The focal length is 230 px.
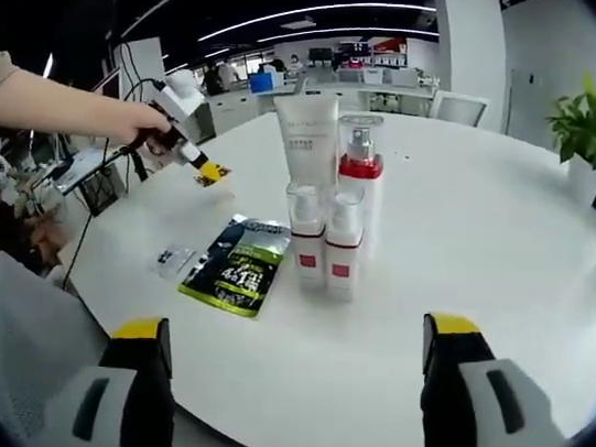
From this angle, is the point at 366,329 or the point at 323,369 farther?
the point at 366,329

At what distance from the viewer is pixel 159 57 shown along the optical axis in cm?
306.1

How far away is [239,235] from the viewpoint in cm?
33.5

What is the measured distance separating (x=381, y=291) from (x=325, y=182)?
0.434 feet

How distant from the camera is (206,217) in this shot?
1.286ft

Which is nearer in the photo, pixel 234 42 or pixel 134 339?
pixel 134 339

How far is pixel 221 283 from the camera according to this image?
0.263 meters

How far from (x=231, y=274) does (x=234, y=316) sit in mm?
60

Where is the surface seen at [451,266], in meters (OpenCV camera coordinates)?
(0.192, 0.056, 0.242)

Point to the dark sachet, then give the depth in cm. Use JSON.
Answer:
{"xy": [235, 272], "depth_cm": 27.5}

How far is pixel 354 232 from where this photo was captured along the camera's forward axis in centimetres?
17.4

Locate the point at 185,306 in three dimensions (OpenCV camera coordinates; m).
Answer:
(-0.133, 0.100, 0.241)

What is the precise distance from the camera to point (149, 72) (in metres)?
3.001

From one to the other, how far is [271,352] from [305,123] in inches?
8.46

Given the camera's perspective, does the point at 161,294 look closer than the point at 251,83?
Yes

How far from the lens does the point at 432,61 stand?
11.651 ft

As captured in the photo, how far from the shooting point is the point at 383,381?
0.156 meters

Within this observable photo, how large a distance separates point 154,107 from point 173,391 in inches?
14.99
